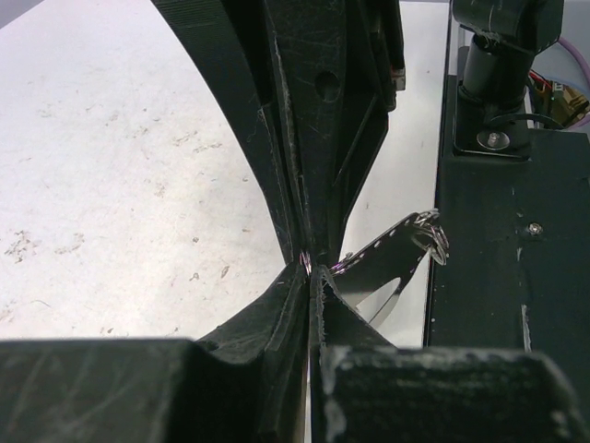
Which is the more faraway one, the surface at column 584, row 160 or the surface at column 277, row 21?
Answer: The surface at column 584, row 160
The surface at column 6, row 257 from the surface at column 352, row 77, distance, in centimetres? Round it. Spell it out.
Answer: Thirty-six centimetres
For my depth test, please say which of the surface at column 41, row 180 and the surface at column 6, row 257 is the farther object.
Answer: The surface at column 41, row 180
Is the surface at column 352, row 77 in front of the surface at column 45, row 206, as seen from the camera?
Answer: Yep
